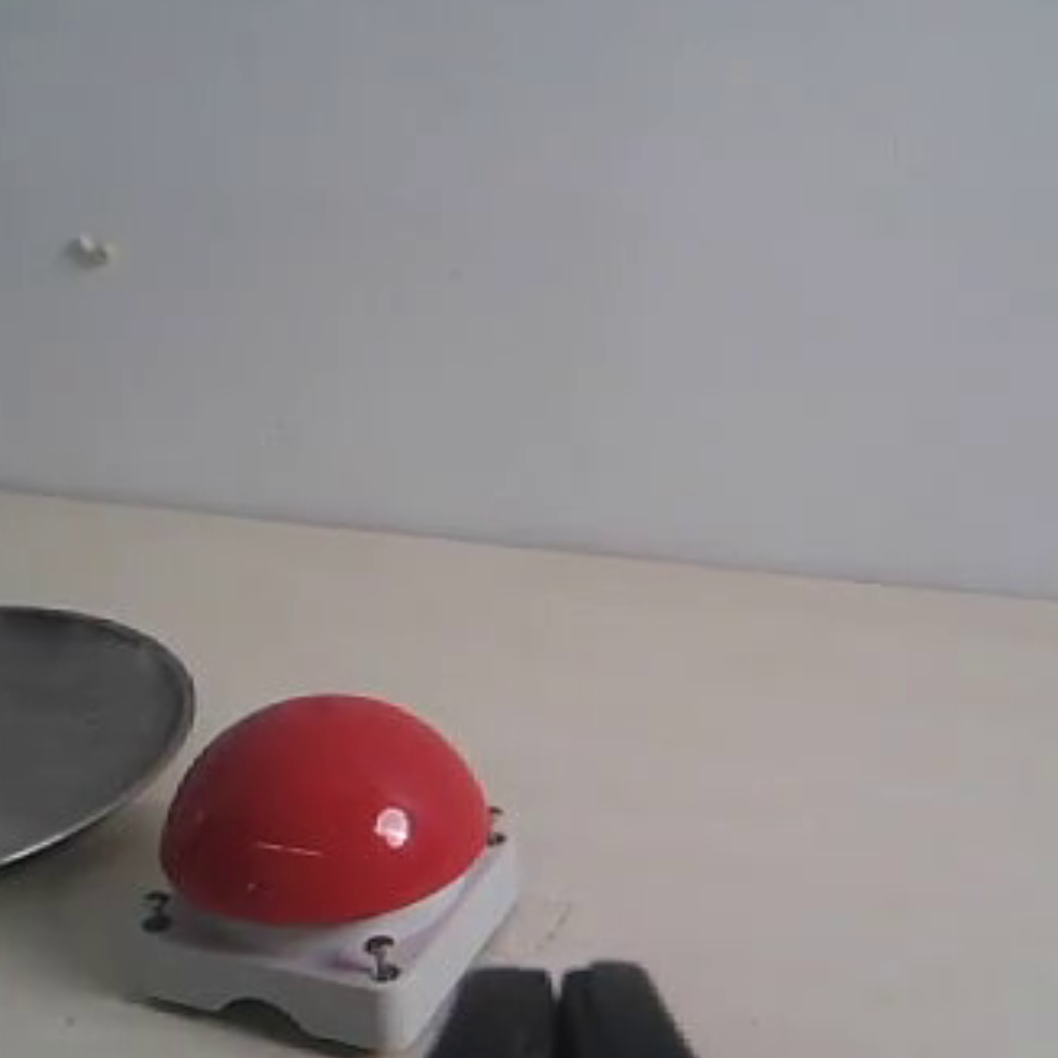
[request] Estimate the distance from the camera to the red button. I need it in centimeters. Leave out the unit.
[reply] 40.9
[request] How wide is the red button from the gripper's point of view in centimeters? Leave out the unit.
[reply] 8.4
